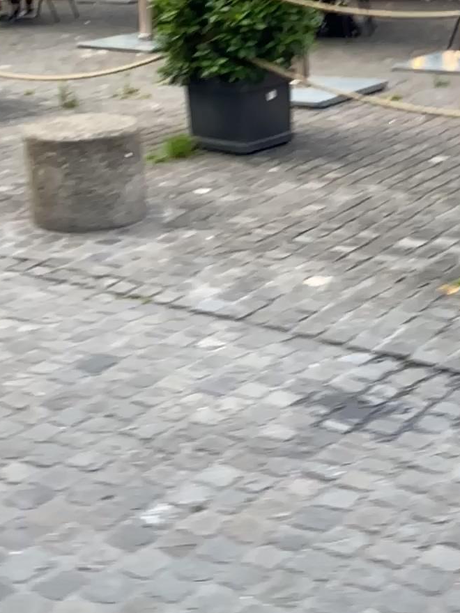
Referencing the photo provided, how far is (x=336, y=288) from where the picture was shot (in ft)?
12.9

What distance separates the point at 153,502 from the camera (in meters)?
2.60

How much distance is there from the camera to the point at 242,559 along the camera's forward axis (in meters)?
2.36

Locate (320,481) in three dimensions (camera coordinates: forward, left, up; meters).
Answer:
(2.66, -0.21, -0.40)

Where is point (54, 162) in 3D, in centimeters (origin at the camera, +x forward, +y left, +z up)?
(470, 73, 60)

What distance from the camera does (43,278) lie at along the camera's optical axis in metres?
4.15

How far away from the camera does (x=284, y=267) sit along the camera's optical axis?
4163 mm

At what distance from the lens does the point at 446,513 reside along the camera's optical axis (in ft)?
8.17

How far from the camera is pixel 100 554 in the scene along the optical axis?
241cm

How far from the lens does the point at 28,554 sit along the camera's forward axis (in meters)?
2.43

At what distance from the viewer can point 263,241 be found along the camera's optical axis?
14.7ft
